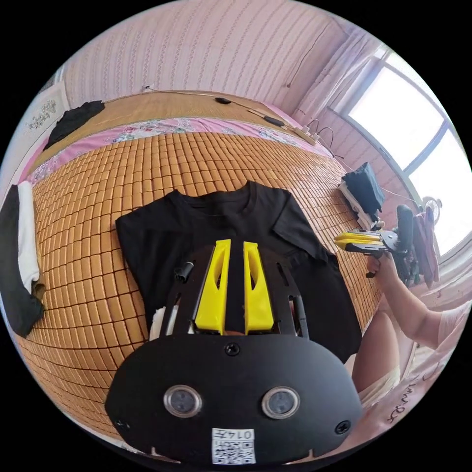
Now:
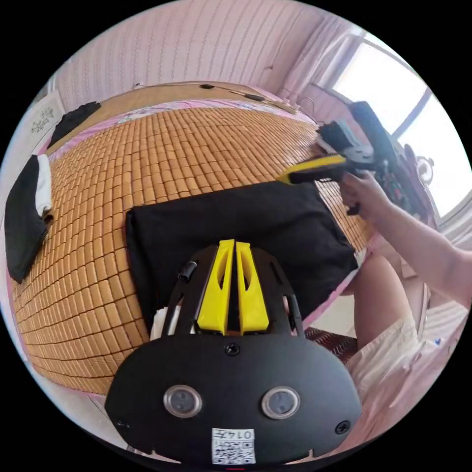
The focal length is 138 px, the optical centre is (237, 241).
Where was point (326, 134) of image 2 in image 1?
[352, 184]
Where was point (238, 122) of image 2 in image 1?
[262, 160]
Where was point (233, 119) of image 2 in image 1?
[257, 156]
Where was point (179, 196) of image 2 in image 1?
hidden
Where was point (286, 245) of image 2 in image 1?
hidden
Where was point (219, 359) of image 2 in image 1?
on the gripper
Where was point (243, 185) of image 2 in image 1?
hidden
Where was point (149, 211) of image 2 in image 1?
hidden
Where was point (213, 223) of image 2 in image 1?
hidden
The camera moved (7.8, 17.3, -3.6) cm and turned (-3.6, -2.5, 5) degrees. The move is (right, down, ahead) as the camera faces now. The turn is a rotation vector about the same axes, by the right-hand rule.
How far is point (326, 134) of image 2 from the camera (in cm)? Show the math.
Same point in image 1: (352, 184)
Lens distortion: too large to triangulate
Depth by eye ≈ 43.8 cm
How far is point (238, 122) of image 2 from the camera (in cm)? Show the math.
Same point in image 1: (262, 160)
Lens distortion: too large to triangulate
Depth by eye ≈ 42.4 cm
